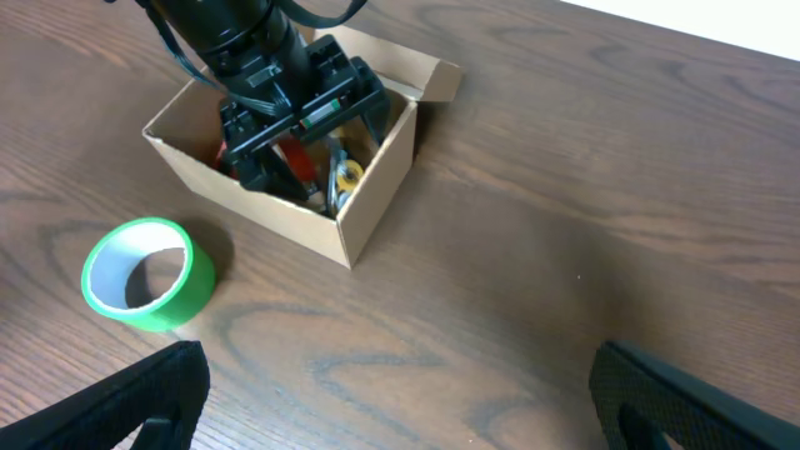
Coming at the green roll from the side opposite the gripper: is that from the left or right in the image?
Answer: Left.
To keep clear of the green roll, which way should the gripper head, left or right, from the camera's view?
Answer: Right.
